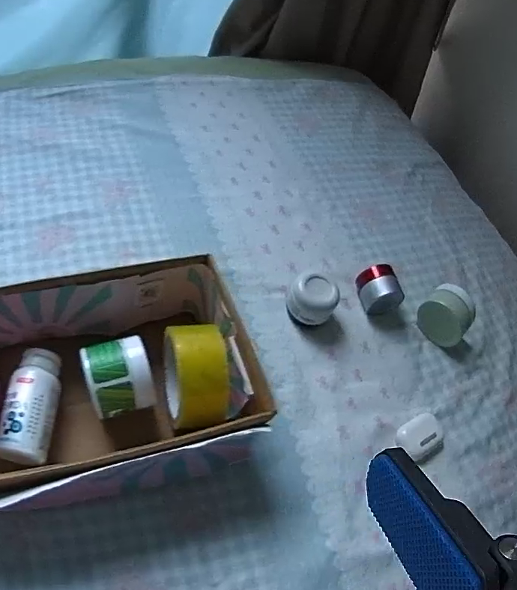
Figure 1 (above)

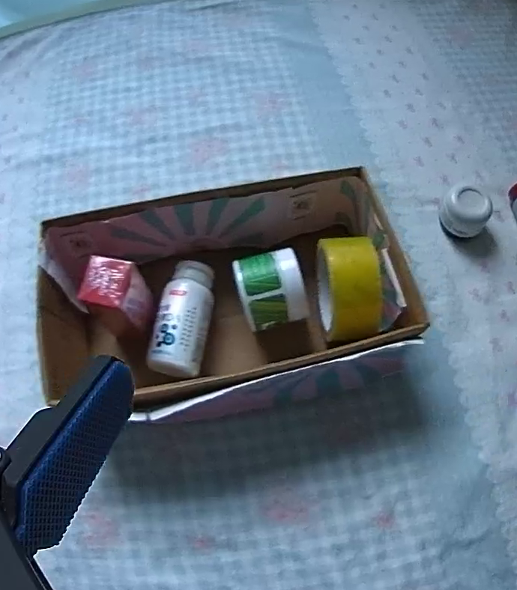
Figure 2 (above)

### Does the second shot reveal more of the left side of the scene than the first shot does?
yes

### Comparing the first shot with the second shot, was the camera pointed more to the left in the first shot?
no

